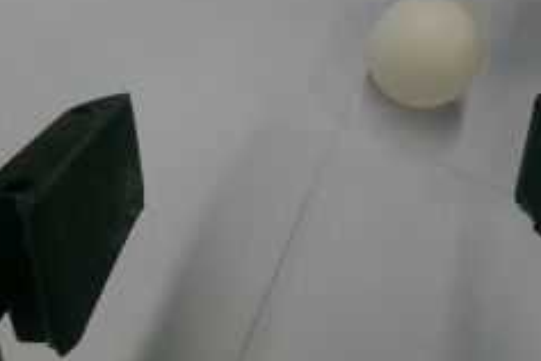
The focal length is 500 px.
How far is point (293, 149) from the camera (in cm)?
17.1
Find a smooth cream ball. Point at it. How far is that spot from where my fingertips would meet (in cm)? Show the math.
Where the fingertips would meet: pixel (320, 145), depth ~ 10.8 cm
Smooth cream ball: pixel (425, 37), depth ~ 16.0 cm
Ahead = object depth - fingertip depth = 16.0 - 10.8 = 5.2 cm
Right of the fingertips ~ 3.6 cm
Down from the fingertips ~ -3.7 cm
Straight-line distance = sqrt(ahead**2 + right**2 + down**2) = sqrt(5.2**2 + 3.6**2 + (-3.7)**2) = 7.3 cm
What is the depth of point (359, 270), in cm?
15.4
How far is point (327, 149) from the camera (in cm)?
17.4
